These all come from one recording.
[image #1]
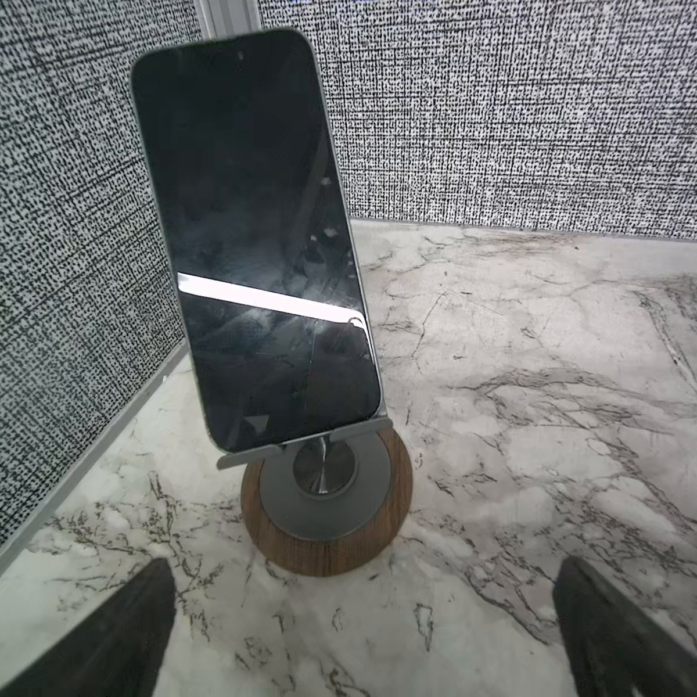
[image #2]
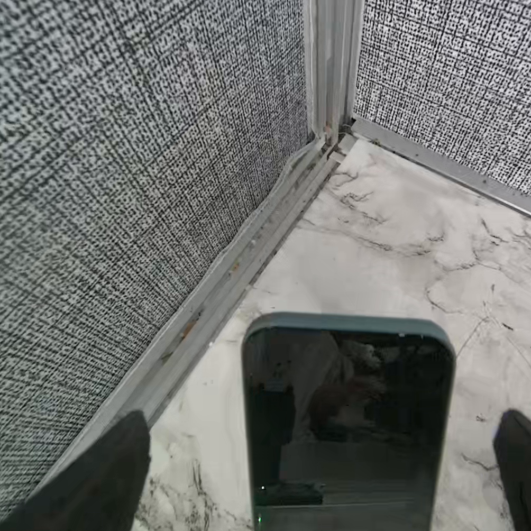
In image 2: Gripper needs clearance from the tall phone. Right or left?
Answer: left
